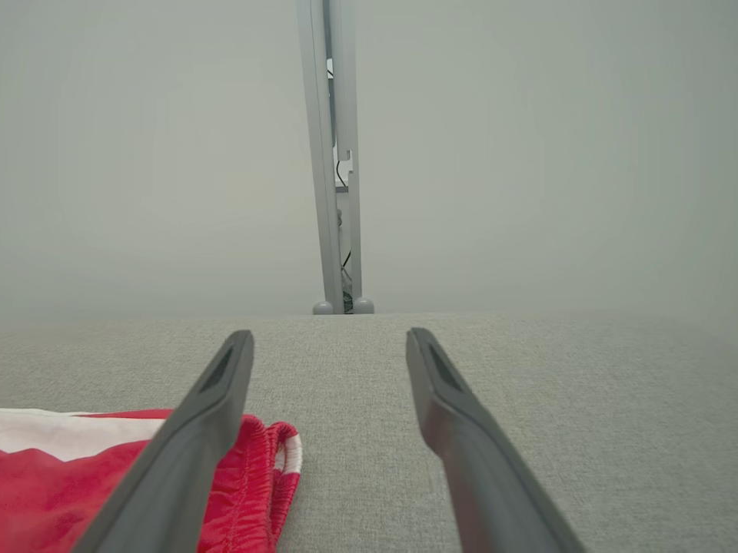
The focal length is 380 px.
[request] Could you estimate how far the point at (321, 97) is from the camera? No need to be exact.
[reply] I'd estimate 24 in.
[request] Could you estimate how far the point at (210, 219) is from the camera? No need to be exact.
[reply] I'd estimate 25 in.
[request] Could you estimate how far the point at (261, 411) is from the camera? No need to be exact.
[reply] I'd estimate 10 in.
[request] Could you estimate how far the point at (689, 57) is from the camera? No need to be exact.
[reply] I'd estimate 23 in.
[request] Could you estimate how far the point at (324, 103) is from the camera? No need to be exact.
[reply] I'd estimate 24 in.
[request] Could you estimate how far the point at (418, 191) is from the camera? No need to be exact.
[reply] I'd estimate 26 in.
